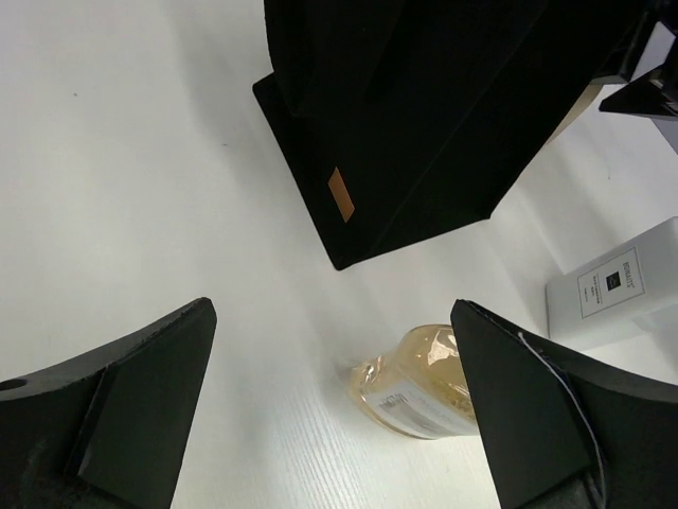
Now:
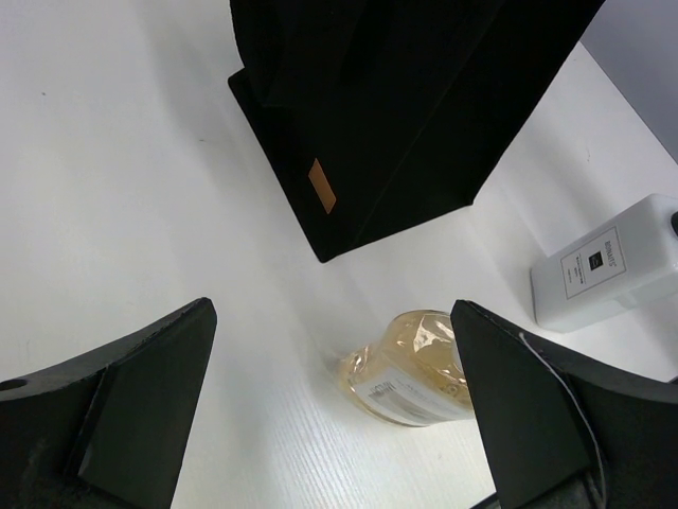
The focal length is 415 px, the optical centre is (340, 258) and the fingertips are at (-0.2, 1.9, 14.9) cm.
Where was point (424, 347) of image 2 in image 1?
[437, 361]
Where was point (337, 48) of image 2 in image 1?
[365, 62]
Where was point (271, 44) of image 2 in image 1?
[300, 56]
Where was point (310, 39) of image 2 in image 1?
[339, 53]
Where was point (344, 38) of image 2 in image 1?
[373, 53]
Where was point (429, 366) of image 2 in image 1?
[442, 381]
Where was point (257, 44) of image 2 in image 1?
[289, 52]
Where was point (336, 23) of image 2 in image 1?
[366, 38]
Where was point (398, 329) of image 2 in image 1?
[413, 342]
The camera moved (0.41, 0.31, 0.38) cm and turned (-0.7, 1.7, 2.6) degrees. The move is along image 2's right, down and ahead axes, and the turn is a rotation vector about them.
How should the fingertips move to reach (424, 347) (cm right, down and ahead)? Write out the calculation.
Match in image 1: (437, 361)
Lens distortion: small
Without the rotation = (437, 361) rotated by (0.7, -1.7, -2.6) degrees = (428, 351)
Disparity in x = 428 − 424 = 4 px, too small to triangulate
Estimated depth ≈ 24.7 cm
Right of the camera = (x − centre x) × depth / focal length = (424 − 340) × 24.7 / 415 = 5.0 cm
Down from the camera = (y − centre y) × depth / focal length = (347 − 258) × 24.7 / 415 = 5.3 cm
From the fingertips = (right, down, depth) − fingertips = (5.0, 5.3, 24.7) − (-0.2, 1.9, 14.9) = (5.2, 3.4, 9.8) cm
Between the fingers? no
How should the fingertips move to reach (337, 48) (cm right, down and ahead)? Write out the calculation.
Match in image 1: (365, 62)
Lens distortion: small
Without the rotation = (365, 62) rotated by (0.7, -1.7, -2.6) degrees = (344, 55)
Disparity in x = 344 − 337 = 7 px, too small to triangulate
Estimated depth ≈ 27.0 cm
Right of the camera = (x − centre x) × depth / focal length = (337 − 340) × 27.0 / 415 = -0.2 cm
Down from the camera = (y − centre y) × depth / focal length = (48 − 258) × 27.0 / 415 = -13.7 cm
From the fingertips = (right, down, depth) − fingertips = (-0.2, -13.7, 27.0) − (-0.2, 1.9, 14.9) = (0.0, -15.6, 12.1) cm
Between the fingers? no
